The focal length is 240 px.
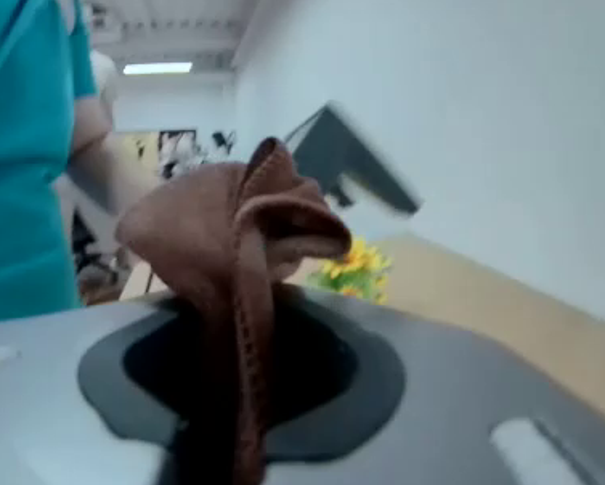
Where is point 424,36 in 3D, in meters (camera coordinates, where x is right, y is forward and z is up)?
(0.508, 0.675, 0.706)

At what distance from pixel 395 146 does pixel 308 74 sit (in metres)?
0.954

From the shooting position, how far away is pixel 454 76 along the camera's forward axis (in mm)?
651

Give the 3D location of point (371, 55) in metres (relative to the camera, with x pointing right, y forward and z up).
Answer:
(0.380, 0.939, 0.848)

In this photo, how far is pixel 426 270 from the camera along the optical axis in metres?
0.858

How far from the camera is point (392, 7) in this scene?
0.723m

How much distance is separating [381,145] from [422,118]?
26.2cm

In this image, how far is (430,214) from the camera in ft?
2.992

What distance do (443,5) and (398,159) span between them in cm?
61.9

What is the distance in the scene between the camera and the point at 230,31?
2284 mm

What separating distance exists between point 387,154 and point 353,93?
1.316 feet

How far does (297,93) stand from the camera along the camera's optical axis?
5.398 feet

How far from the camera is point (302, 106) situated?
1.636 meters

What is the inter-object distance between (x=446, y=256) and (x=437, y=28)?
2.735 feet

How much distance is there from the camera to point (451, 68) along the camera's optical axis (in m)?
0.648

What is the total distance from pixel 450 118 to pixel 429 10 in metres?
0.410

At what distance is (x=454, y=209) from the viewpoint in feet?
2.671

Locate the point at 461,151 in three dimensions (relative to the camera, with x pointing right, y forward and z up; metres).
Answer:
(0.541, 0.732, 0.261)
